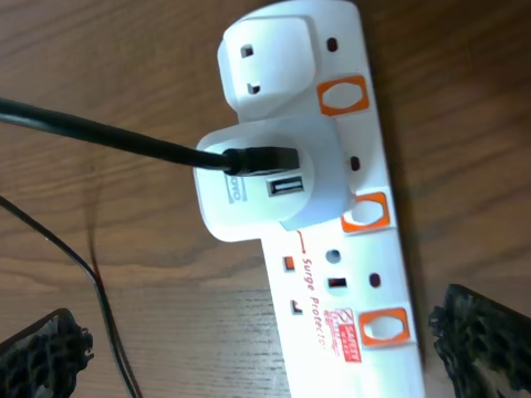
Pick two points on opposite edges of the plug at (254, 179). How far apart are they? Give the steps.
Physical size: about 6.5 cm
Edges: (197, 191), (345, 161)
Apparent size = sqrt((345 - 197)^2 + (191 - 161)^2) = 151 px
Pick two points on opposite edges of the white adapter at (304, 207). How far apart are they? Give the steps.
Physical size: about 8.5 cm
Edges: (207, 225), (391, 192)
Apparent size = sqrt((391 - 207)^2 + (225 - 192)^2) = 187 px
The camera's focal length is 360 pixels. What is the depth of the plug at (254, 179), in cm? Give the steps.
Depth = focal length * physical size / apparent size = 360 * 6.5 / 151 = 15.5 cm
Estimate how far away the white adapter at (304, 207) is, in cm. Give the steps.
Depth = focal length * physical size / apparent size = 360 * 8.5 / 187 = 16.4 cm
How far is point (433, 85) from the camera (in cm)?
16.9
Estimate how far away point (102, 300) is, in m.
0.270
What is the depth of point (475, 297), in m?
0.080
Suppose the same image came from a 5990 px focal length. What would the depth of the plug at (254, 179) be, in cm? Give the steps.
Depth = focal length * physical size / apparent size = 5990 * 6.5 / 151 = 257.8 cm
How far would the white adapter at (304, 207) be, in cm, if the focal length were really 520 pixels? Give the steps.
Depth = focal length * physical size / apparent size = 520 * 8.5 / 187 = 23.6 cm
